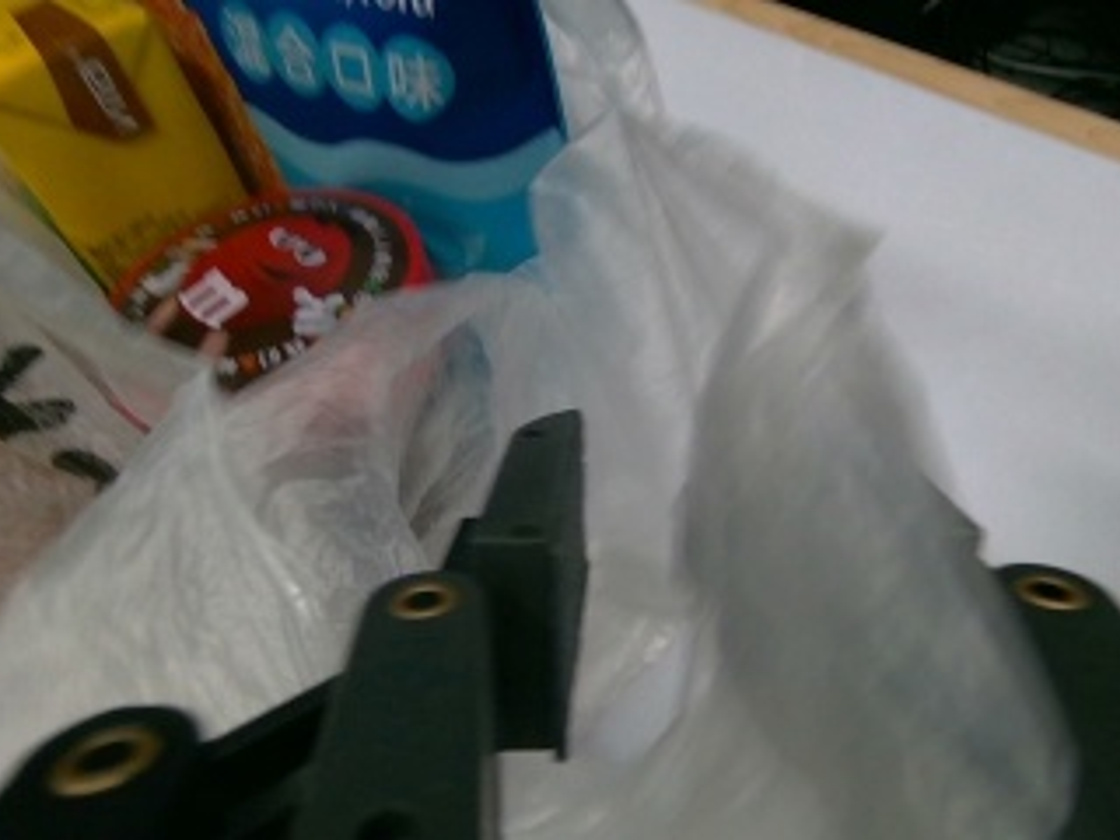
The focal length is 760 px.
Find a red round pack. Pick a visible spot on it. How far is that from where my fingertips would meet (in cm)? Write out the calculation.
Where the fingertips would meet: pixel (689, 465), depth ≈ 11.2 cm
Red round pack: pixel (257, 281), depth ≈ 14.7 cm
Forward = object depth - fingertip depth = 14.7 - 11.2 = 3.5 cm
Right of the fingertips ≈ -8.1 cm
Down from the fingertips ≈ -3.3 cm
Total distance = √(forward² + right² + down²) = √(3.5² + (-8.1)² + (-3.3)²) = 9.4 cm
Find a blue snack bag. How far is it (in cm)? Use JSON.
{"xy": [400, 89], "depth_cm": 15.0}
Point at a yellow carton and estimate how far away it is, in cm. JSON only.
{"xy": [61, 75], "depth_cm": 15.1}
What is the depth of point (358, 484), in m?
0.121
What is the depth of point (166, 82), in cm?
16.5
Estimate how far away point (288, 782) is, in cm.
6.2
